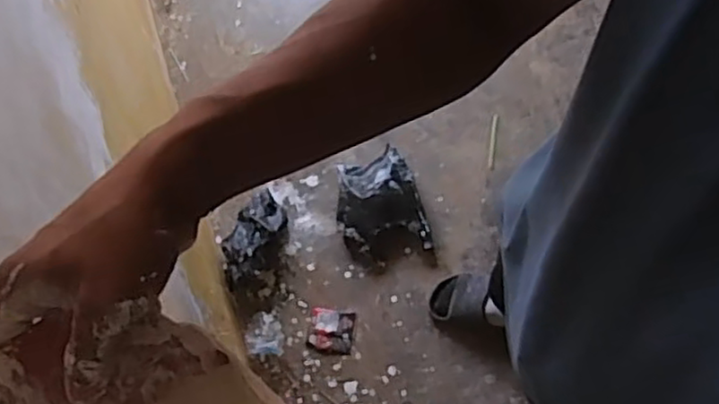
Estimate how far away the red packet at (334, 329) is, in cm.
145.1
